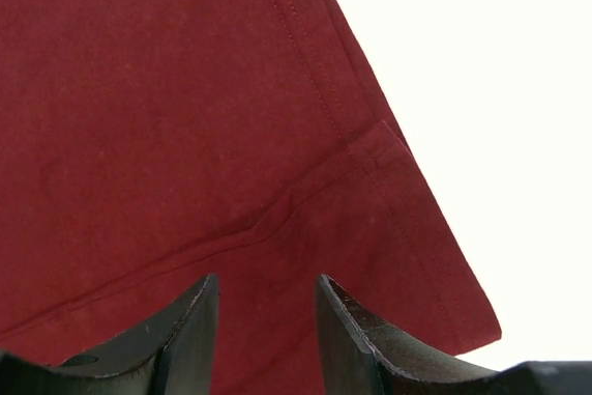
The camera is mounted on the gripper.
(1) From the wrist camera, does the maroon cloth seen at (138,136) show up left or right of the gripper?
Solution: left
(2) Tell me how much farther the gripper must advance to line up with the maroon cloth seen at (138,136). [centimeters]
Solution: 9.0 cm
